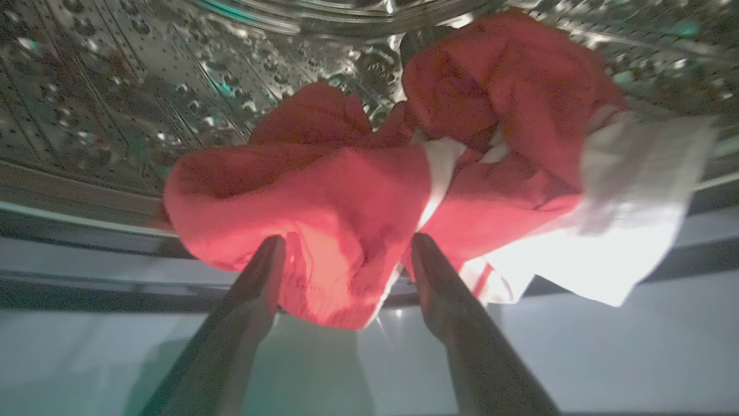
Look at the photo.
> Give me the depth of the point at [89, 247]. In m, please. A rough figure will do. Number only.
0.14
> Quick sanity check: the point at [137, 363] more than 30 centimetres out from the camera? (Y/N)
N
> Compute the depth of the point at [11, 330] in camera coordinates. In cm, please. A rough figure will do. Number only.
12
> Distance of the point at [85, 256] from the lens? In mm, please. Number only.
142
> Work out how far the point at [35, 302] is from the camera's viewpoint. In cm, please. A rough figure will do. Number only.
12
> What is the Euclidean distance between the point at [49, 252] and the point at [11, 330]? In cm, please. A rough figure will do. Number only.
4
